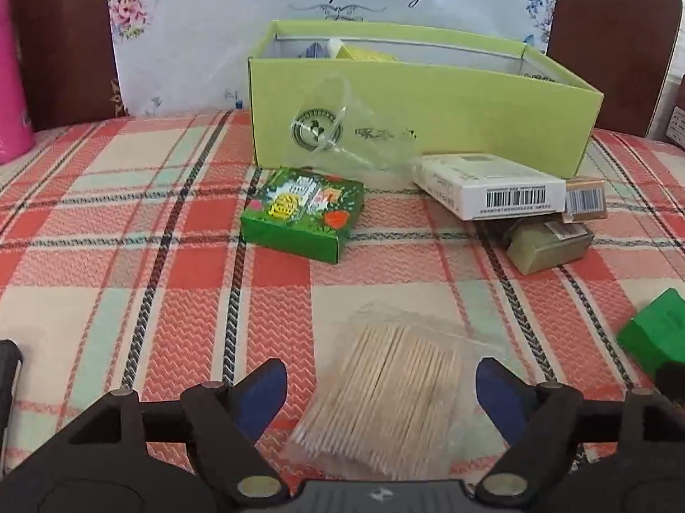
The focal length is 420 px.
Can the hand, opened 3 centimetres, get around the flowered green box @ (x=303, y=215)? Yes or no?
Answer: No.
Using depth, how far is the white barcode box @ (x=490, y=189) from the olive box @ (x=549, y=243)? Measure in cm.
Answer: Estimated: 5.9 centimetres.
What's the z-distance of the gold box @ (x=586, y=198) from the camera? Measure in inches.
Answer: Around 8.8 inches.
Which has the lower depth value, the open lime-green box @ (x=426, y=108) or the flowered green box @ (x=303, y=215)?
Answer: The flowered green box is the nearer one.
